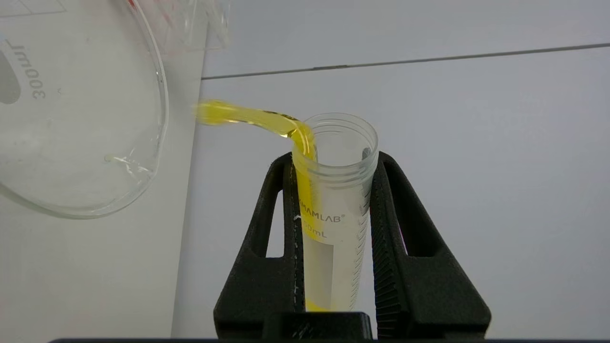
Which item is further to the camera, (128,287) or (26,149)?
(128,287)

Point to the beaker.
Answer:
(72, 118)

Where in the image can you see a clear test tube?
(333,209)

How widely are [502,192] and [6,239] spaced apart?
0.401m

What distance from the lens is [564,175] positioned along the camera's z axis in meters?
0.323

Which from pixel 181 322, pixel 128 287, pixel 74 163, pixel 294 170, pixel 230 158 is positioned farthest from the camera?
pixel 230 158

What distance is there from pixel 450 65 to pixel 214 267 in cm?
36.6

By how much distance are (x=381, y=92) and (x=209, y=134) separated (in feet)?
0.726

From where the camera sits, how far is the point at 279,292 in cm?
9.7

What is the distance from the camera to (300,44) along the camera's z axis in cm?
41.8

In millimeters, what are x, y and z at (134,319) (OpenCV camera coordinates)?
(-143, 119, 254)

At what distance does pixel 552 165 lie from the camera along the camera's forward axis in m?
0.327

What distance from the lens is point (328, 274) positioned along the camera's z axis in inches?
7.16

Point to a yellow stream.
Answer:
(247, 117)

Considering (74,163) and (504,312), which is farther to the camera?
(504,312)

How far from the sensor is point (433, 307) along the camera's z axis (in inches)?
3.54

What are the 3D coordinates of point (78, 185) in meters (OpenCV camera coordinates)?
(-0.153, 0.007, 0.206)

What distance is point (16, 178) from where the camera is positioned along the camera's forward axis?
0.166 meters

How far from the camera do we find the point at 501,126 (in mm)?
347

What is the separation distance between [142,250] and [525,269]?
0.363m
